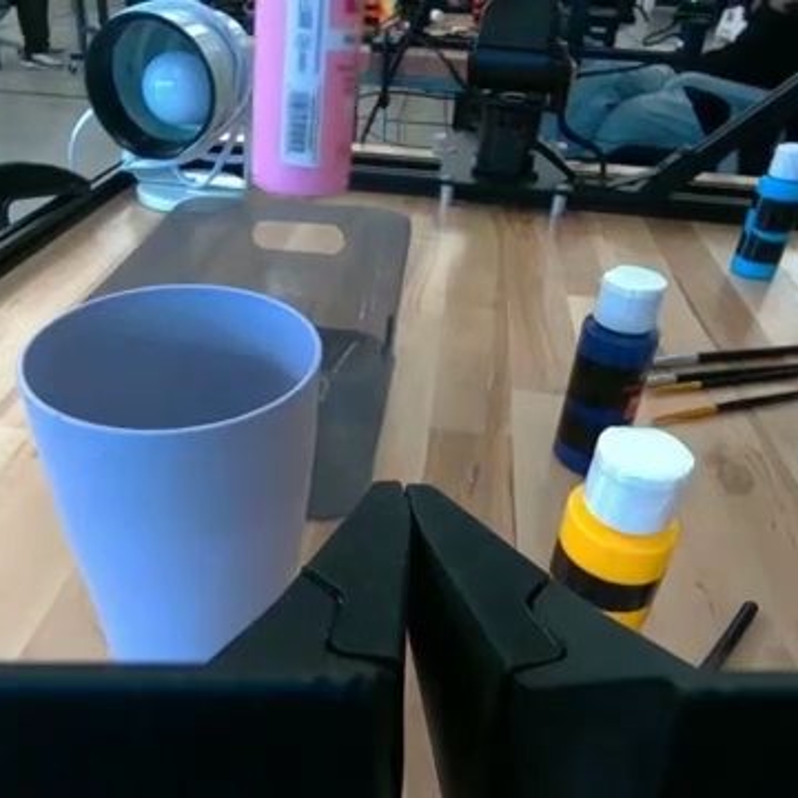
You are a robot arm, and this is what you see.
What is the two-direction offset between the gripper axis and the yellow-orange bottle at (619, 530)?
70 mm right, then 50 mm down
by how far is the pink bottle at (304, 36) above or below the gripper axis in the wrist cam image
100 mm up
What's the approach-axis offset to the yellow-orange bottle at (619, 530) from the fingertips?
approximately 86 mm
